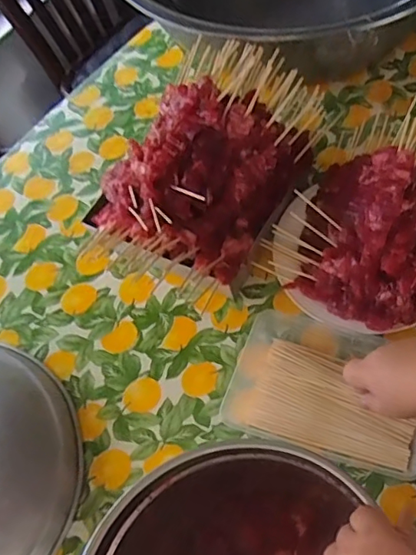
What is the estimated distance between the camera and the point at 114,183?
0.740m

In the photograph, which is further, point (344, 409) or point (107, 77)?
point (107, 77)

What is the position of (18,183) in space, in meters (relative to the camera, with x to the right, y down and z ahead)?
(-0.277, -0.135, 0.901)

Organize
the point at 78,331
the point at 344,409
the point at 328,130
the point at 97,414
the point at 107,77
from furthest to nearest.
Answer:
the point at 107,77 > the point at 328,130 > the point at 78,331 > the point at 97,414 > the point at 344,409

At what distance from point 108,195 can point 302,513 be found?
474mm

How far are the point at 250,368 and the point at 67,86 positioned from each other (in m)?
1.108

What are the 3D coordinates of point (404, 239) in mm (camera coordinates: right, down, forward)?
(232, -44, 589)

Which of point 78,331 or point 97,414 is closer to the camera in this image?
point 97,414

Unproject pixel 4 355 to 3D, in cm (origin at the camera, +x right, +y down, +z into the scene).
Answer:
(-24.3, 10.3, 70.4)

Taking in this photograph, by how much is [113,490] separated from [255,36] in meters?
0.593

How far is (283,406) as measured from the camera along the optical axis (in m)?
0.602

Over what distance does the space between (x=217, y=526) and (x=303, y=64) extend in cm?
59.6

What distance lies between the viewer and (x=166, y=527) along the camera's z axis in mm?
508

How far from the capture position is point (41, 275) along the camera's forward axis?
798mm

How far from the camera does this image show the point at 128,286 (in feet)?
2.458

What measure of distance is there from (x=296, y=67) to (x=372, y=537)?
2.002 ft

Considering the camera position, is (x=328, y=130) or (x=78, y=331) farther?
(x=328, y=130)

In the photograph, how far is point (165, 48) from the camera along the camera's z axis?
992 mm

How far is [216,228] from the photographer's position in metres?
0.683

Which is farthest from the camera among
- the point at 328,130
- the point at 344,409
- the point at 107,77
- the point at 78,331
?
the point at 107,77

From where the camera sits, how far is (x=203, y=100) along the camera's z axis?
686 millimetres

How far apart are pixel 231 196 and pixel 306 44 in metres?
0.227

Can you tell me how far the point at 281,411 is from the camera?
0.600 meters
